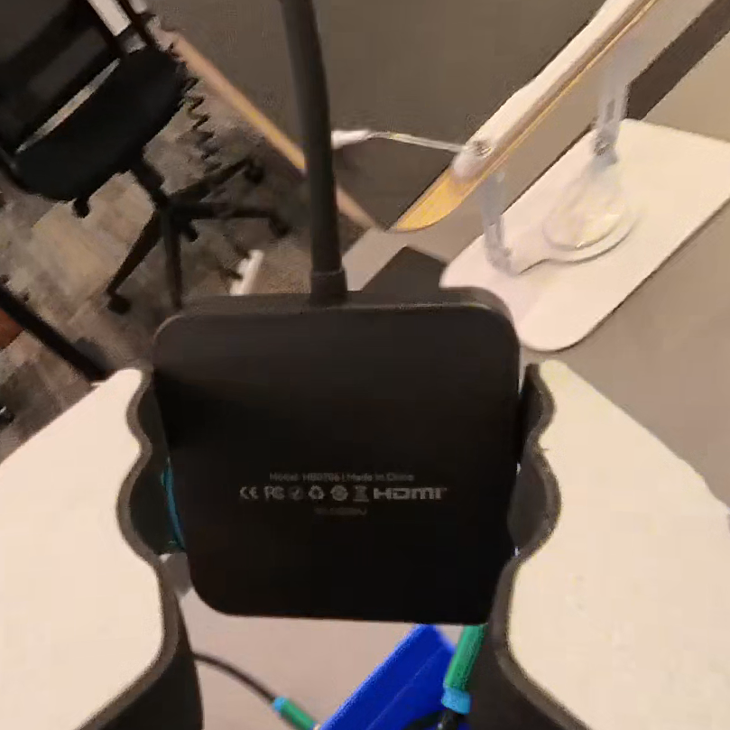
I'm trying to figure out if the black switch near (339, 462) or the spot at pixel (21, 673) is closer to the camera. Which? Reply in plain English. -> Going with the spot at pixel (21, 673).
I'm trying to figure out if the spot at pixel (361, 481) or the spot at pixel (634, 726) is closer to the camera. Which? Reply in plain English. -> Going with the spot at pixel (634, 726).
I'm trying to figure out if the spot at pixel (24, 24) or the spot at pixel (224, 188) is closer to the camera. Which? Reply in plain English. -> Going with the spot at pixel (24, 24).
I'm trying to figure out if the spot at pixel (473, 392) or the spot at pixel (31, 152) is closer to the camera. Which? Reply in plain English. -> Going with the spot at pixel (473, 392).
